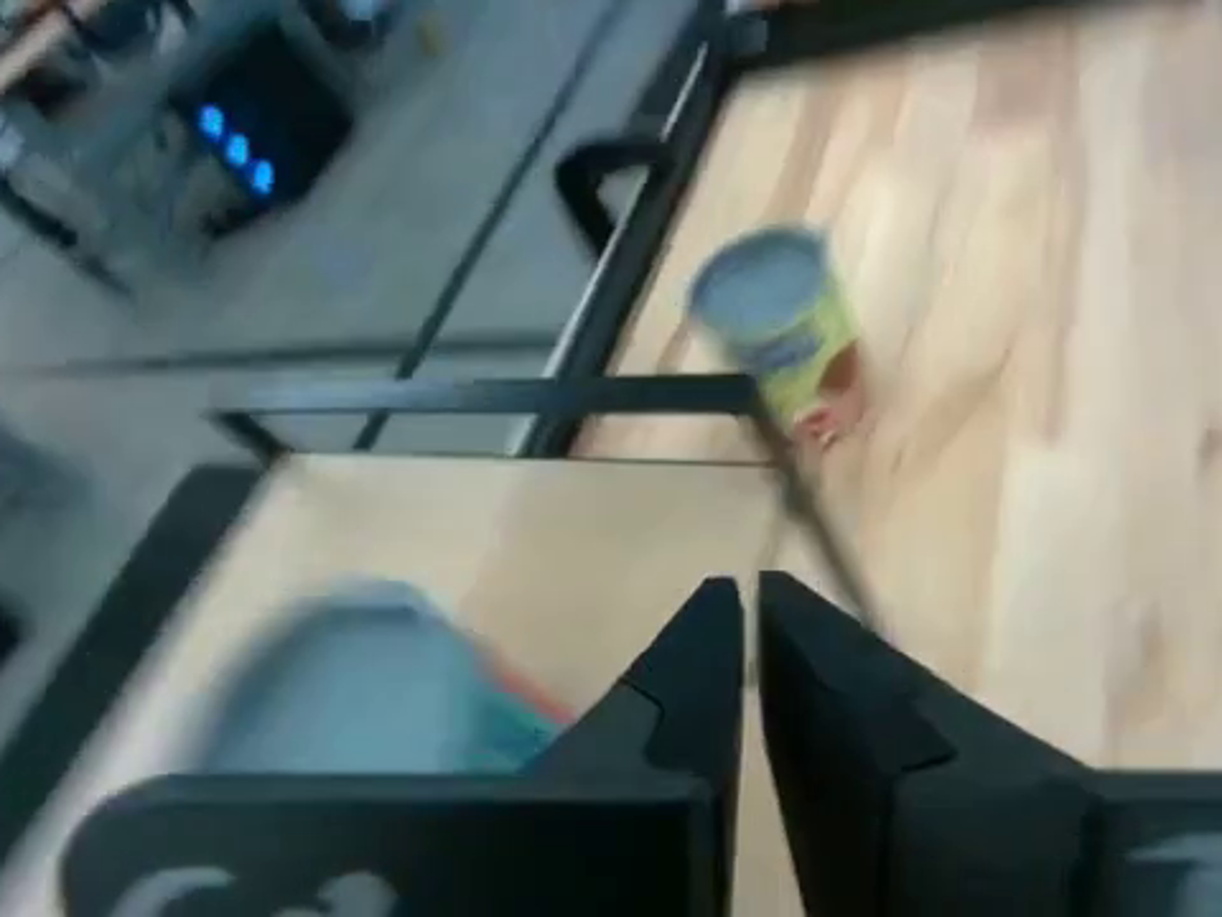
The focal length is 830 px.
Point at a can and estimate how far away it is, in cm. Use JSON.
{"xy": [767, 294], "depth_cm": 34.7}
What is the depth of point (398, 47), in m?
3.60
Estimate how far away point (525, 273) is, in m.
2.18
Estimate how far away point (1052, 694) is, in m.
0.28
